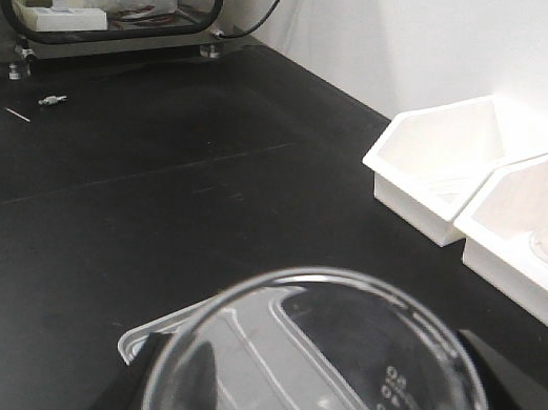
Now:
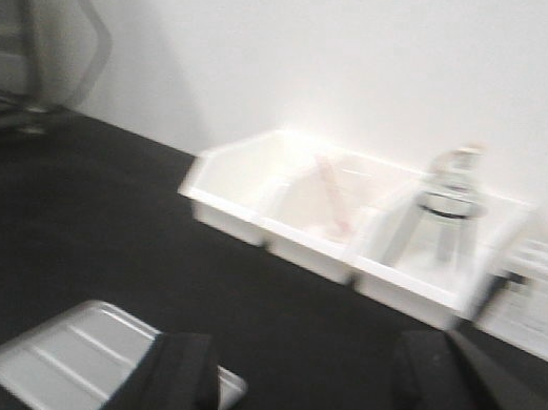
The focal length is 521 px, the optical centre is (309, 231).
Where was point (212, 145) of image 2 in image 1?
[403, 103]
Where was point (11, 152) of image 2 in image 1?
[185, 76]
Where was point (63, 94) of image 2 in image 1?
[247, 17]
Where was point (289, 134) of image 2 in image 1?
[507, 104]
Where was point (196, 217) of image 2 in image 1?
[372, 192]
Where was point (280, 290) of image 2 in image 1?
[465, 316]
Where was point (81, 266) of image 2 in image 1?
[234, 227]
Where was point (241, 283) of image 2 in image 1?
[415, 293]
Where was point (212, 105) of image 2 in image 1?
[412, 53]
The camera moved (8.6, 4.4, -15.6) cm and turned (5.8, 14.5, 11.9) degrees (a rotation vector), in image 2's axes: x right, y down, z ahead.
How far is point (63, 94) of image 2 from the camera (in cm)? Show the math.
Same point in image 1: (247, 17)
Lens distortion: small
Without the rotation = (247, 17) rotated by (-5.8, -14.5, -11.9) degrees = (71, 95)
Disparity in x = 71 - 63 = 8 px, too small to triangulate
Depth ≈ 128.7 cm
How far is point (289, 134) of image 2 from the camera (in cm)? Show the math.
Same point in image 1: (507, 104)
Lens distortion: small
Without the rotation = (507, 104) rotated by (-5.8, -14.5, -11.9) degrees = (342, 142)
Disparity in x = 342 - 289 = 53 px
Pixels from centre = 342 - 309 = 33 px
Depth = (focal length × move right - pixels from centre × move ahead) / disparity = (521 × 8.6 - 33 × (-15.6)) / 53 = (4480.6 - (-514.8)) / 53 = 4995.4 / 53 = 94.3 cm
